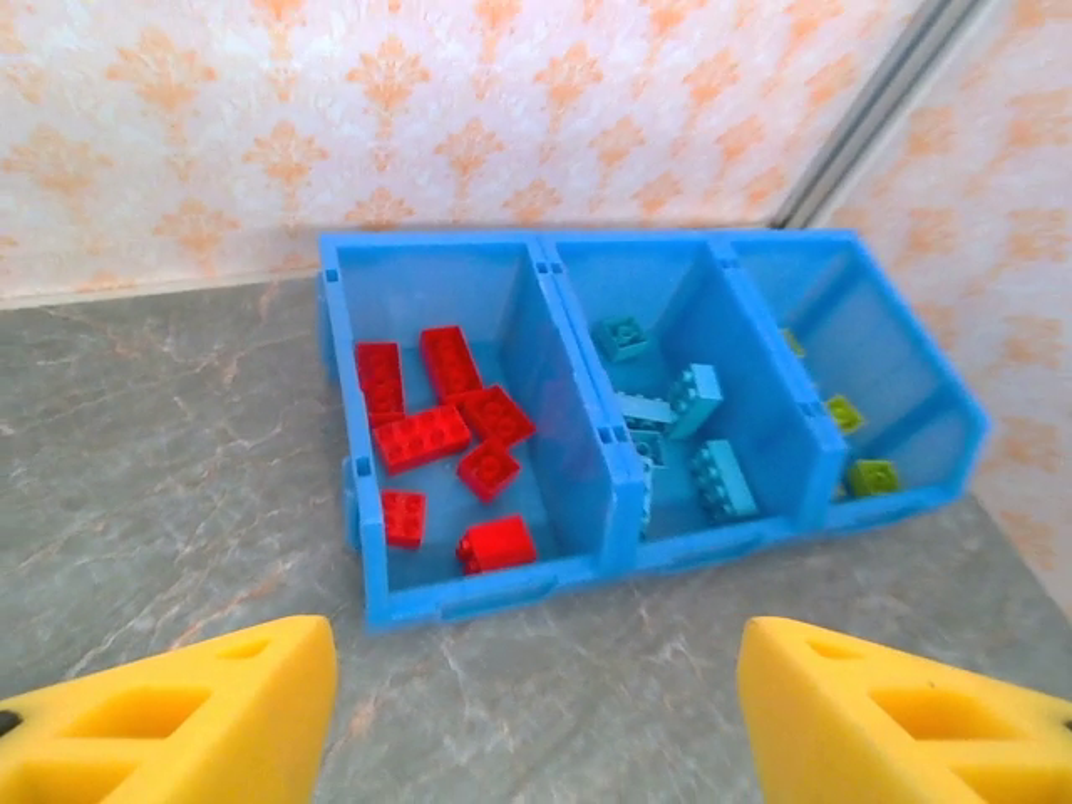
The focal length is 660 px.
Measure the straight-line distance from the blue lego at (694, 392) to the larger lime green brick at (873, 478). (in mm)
184 millimeters
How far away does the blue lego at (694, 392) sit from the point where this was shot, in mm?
495 millimeters
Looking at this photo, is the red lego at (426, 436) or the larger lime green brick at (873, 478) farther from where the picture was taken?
the larger lime green brick
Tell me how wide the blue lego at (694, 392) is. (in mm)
41 millimeters
